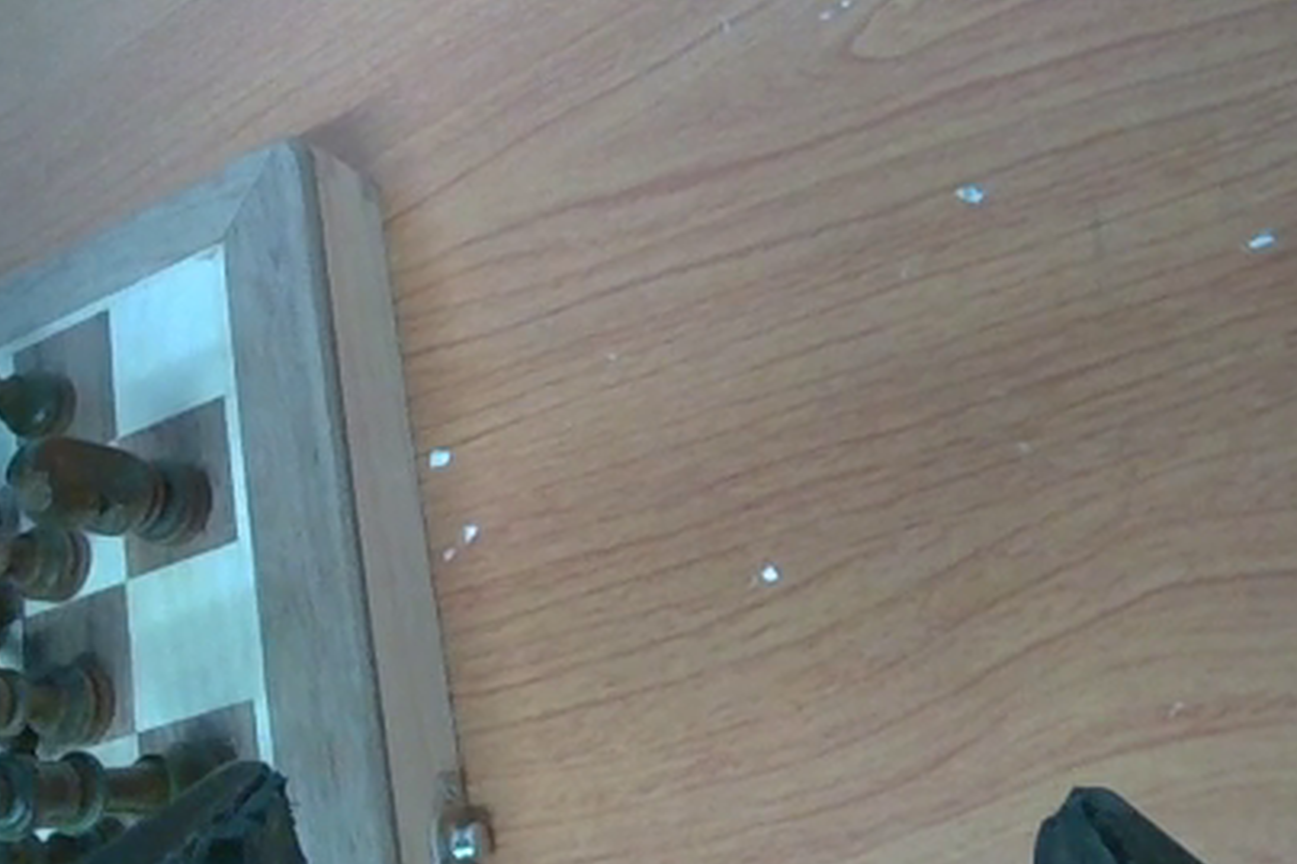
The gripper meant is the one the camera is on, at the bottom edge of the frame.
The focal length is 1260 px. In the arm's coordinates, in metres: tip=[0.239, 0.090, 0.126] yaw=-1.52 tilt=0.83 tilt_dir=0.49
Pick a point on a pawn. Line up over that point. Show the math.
Pawn: pixel (36, 406)
Going straight down, the gripper lands at: (1000, 775)
Gap right in the image ≈ -0.189 m
Gap up in the image ≈ 0.074 m
Image right, in the arm's axes = (cos(yaw), sin(yaw)) = (cos(-1.52), sin(-1.52)) = (0.051, -0.999)
Image up, in the arm's axes = (-sin(yaw), cos(yaw)) = (0.999, 0.051)
Move = gap right × image right + gap up × image up = -0.189 × (0.051, -0.999) + 0.074 × (0.999, 0.051) = (0.064, 0.193) m
Goal = tip + move = (0.239, 0.090) + (0.064, 0.193) = (0.303, 0.283) m
Distance to move = √(0.064² + 0.193²) = 0.203 m
Lined up to begin with (within 0.02 m)? 0.203 ≥ 0.02, so no
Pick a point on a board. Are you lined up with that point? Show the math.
Board: pixel (223, 335)
Going straight down, the gripper lands at: (1000, 775)
Gap right in the image ≈ -0.146 m
Gap up in the image ≈ 0.087 m
Image right, in the arm's axes = (cos(yaw), sin(yaw)) = (cos(-1.52), sin(-1.52)) = (0.051, -0.999)
Image up, in the arm's axes = (-sin(yaw), cos(yaw)) = (0.999, 0.051)
Move = gap right × image right + gap up × image up = -0.146 × (0.051, -0.999) + 0.087 × (0.999, 0.051) = (0.079, 0.150) m
Goal = tip + move = (0.239, 0.090) + (0.079, 0.150) = (0.318, 0.240) m
Distance to move = √(0.079² + 0.150²) = 0.170 m
Lined up (within 0.02 m)? 0.170 ≥ 0.02, so no
